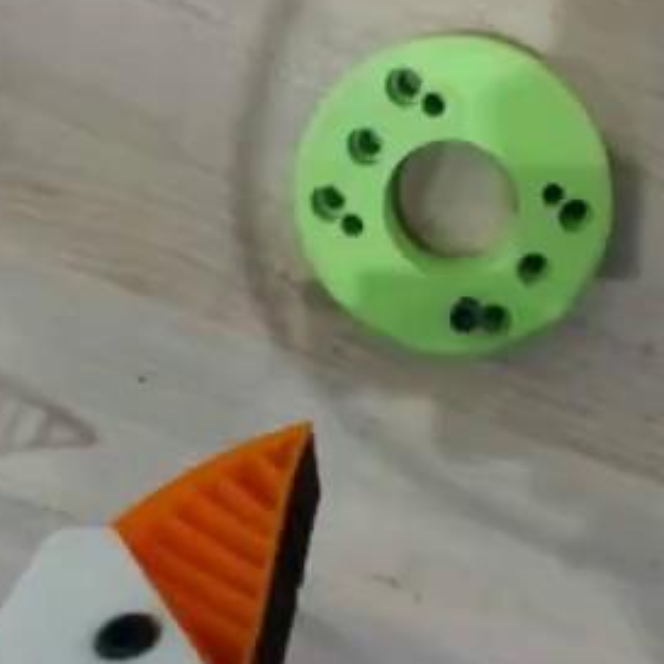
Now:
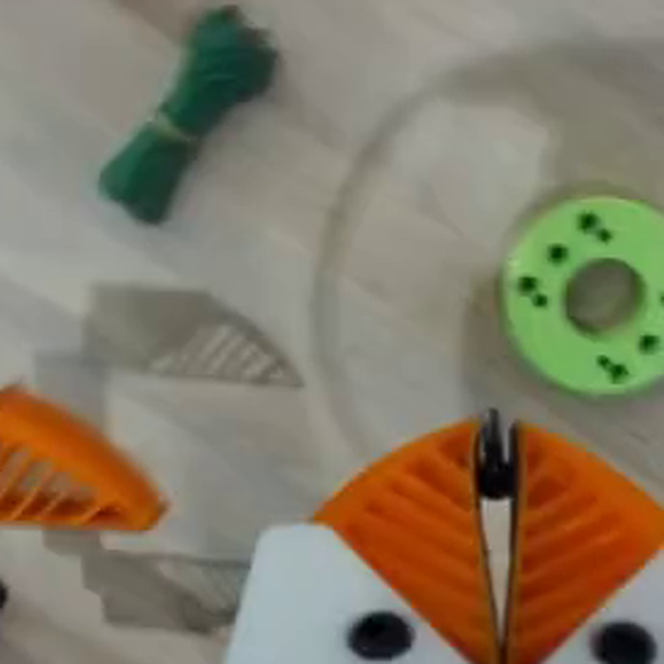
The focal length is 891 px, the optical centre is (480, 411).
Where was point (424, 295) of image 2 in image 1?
[211, 278]
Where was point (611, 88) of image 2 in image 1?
out of view
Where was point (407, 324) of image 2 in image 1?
[203, 324]
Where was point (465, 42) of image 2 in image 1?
out of view
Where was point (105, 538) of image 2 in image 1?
out of view
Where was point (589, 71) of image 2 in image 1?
out of view
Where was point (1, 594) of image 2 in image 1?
out of view
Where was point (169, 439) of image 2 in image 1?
out of view
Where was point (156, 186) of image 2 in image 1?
out of view
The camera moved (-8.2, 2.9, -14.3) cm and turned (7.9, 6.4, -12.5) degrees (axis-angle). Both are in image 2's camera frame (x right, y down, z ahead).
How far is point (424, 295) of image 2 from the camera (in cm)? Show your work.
Match in image 1: (211, 278)
Lens distortion: small
Corrected for the turn = (211, 278) rotated by (-7.9, -6.4, 12.5) degrees = (127, 331)
Parallax in x = 127 - 424 = -297 px
Pixels from centre = 127 - 480 = -353 px
Depth = (focal length * move right - pixels from centre * move ahead) / parallax = (891 * (-8.2) - (-353) * (-14.3)) / (-297) = (-7306.2 - 5047.9) / (-297) = -12354.1 / (-297) = 41.6 cm
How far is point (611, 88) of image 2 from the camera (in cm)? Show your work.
Match in image 1: out of view, so can't triangulate
Depth by eye ≈ 38.9 cm
